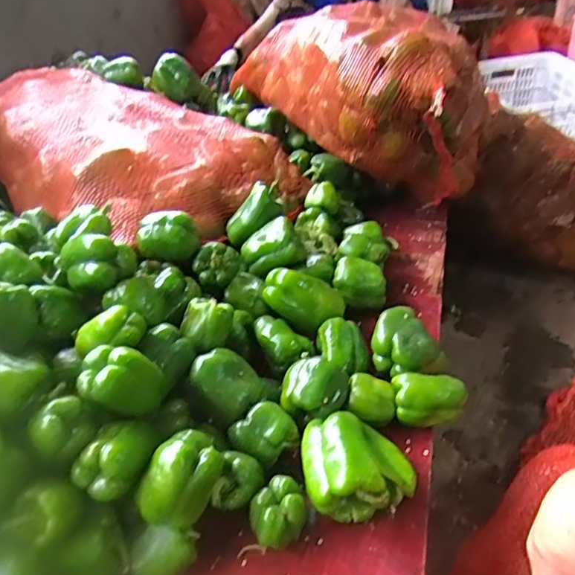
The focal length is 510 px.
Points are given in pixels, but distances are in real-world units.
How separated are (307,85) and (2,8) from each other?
95.7 cm

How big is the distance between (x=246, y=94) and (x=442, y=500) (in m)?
1.002

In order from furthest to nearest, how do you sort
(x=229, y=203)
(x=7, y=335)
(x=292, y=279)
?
(x=229, y=203) → (x=292, y=279) → (x=7, y=335)

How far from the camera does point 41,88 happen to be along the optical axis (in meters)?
1.047

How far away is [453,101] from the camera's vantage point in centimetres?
89.0

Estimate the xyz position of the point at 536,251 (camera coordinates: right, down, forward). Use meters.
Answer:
(0.627, -0.091, 1.294)

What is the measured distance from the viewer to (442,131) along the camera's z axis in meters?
0.953

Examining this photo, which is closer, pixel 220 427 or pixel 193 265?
pixel 220 427

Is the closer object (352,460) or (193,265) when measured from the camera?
(352,460)

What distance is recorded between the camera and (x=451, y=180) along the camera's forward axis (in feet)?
3.511

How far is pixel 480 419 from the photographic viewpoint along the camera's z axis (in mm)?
976

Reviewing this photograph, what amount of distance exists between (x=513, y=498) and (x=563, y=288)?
725 millimetres

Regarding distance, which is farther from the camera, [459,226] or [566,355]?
[459,226]

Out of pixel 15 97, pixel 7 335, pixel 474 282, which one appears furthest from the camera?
pixel 474 282

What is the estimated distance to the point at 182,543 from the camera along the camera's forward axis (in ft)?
1.678

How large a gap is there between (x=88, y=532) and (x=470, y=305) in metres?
1.021

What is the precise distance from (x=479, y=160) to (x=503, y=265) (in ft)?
0.900

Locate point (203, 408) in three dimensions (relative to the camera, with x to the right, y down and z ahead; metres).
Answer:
(-0.103, 0.149, 0.625)

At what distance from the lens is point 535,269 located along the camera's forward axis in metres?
1.305

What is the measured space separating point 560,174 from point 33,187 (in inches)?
45.37

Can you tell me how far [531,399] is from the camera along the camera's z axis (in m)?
1.001

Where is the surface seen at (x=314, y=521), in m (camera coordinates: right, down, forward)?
(0.030, 0.260, 0.555)

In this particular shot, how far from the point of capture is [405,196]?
1138 mm
